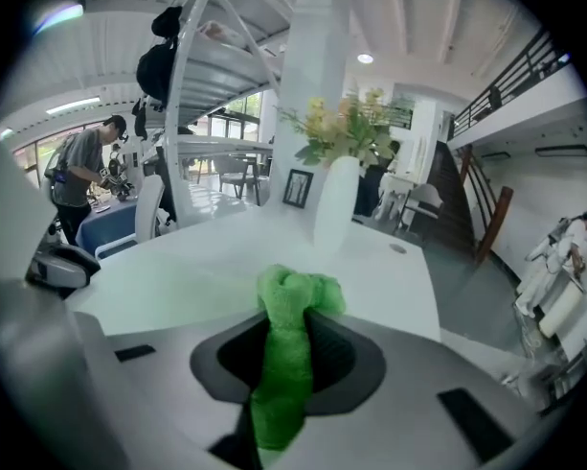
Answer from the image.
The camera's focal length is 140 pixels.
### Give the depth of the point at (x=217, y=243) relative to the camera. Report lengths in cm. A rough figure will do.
31 cm.

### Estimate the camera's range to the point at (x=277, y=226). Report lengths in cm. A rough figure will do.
42 cm.

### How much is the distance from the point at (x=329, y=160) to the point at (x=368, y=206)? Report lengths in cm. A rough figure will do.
87 cm.

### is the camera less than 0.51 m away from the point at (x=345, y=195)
Yes.

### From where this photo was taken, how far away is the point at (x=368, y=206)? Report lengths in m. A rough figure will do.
0.97 m.

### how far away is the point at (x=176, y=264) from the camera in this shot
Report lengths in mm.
225 mm.

